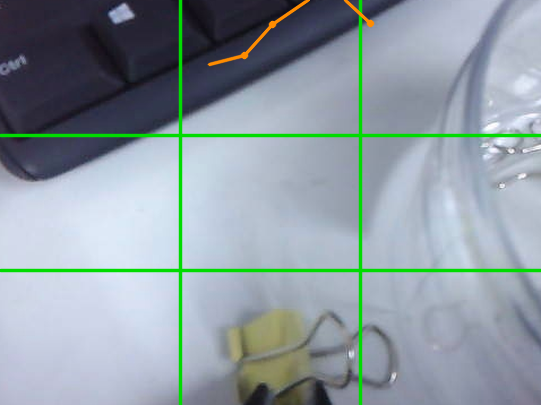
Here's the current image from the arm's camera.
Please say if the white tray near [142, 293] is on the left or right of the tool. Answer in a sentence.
Relative to the gripper, the white tray near [142, 293] is on the left.
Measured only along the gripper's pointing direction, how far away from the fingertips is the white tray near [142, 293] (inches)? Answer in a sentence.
The axial distance from the jaws to the white tray near [142, 293] is 1.2 in.
